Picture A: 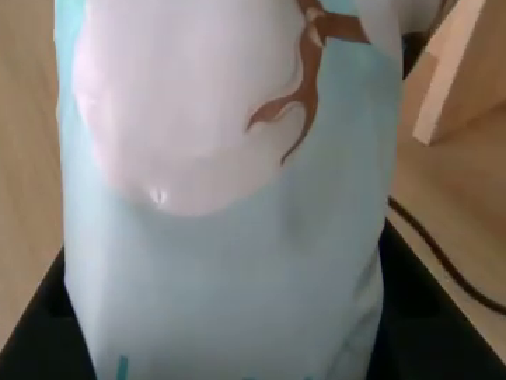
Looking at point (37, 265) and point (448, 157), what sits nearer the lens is point (37, 265).
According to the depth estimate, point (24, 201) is 39.5 centimetres from the camera.
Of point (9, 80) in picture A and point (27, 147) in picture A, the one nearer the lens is point (27, 147) in picture A.
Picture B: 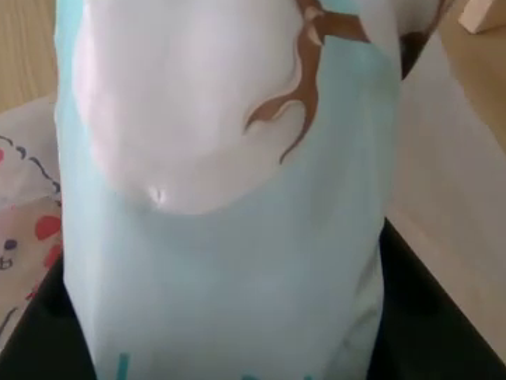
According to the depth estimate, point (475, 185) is 29.0 centimetres from the camera.
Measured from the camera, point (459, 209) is 27.9 centimetres away.
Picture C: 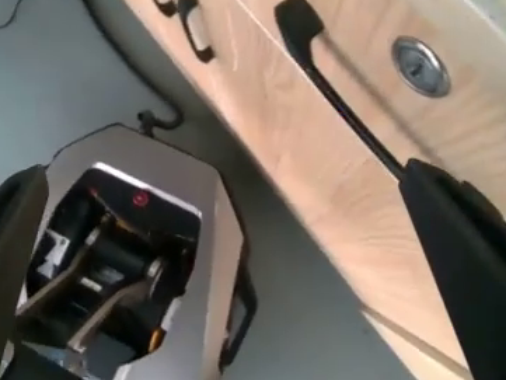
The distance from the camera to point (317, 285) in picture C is 105.6 centimetres.
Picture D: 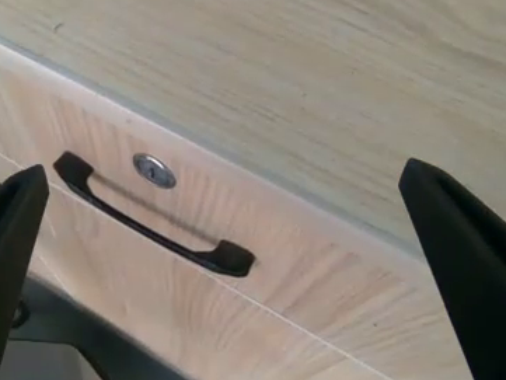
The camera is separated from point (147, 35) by 19.6 centimetres.
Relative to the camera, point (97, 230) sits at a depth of 32.7 centimetres.
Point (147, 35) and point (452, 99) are 14.0 centimetres apart.
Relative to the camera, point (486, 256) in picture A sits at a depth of 37.5 centimetres.
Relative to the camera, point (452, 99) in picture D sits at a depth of 21.9 centimetres.
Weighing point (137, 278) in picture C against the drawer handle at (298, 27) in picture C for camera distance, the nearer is the drawer handle at (298, 27) in picture C.
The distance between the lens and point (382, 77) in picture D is 21.6 centimetres.
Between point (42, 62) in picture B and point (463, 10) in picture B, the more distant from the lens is point (463, 10) in picture B.
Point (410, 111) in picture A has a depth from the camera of 48.5 centimetres.
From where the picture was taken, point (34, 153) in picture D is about 25.8 centimetres away.
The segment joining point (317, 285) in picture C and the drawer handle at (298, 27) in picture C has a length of 92.6 centimetres.
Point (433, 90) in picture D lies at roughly 22.0 centimetres from the camera.
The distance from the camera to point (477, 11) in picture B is 37.3 centimetres.
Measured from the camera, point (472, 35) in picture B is 38.0 centimetres away.
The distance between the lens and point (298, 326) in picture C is 104.0 centimetres.
